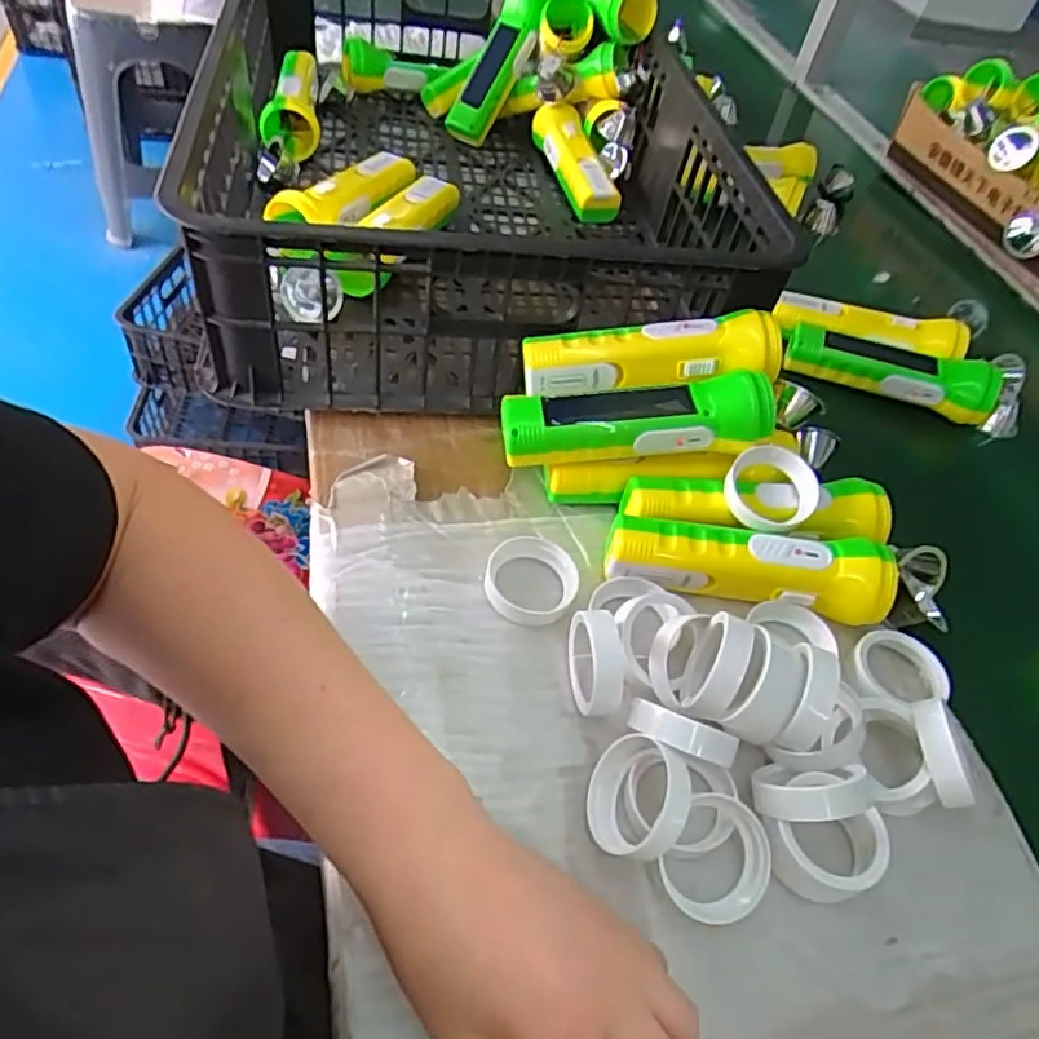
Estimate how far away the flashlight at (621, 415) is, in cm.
45.5
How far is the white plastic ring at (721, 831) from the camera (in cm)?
33.5
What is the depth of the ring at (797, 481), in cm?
44.4
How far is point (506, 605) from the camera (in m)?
0.42
